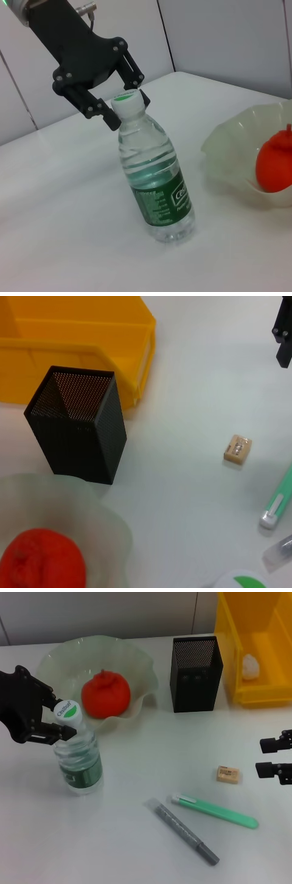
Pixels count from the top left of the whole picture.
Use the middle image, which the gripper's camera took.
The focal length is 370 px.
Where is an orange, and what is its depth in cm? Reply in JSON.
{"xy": [39, 563], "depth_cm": 30.5}
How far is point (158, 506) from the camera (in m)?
0.404
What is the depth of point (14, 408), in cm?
51.4
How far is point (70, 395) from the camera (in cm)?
41.9
